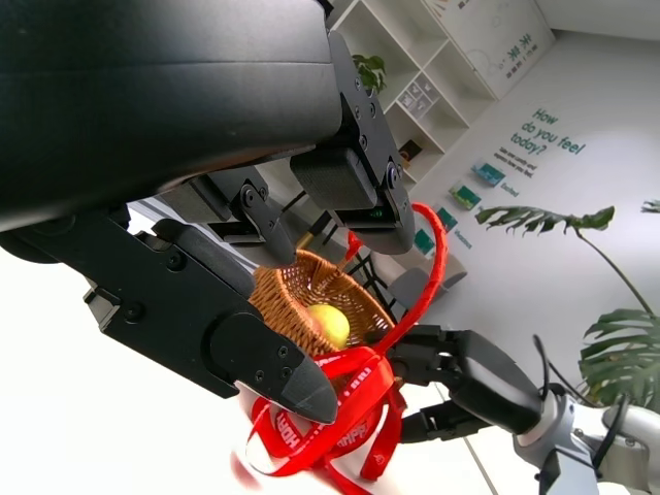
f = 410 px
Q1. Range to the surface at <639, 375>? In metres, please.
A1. approximately 1.191 metres

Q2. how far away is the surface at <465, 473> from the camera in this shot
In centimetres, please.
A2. approximately 54.0 centimetres

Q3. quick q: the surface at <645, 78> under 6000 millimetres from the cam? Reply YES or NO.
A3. YES

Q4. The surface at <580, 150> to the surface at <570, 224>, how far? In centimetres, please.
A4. approximately 151.2 centimetres

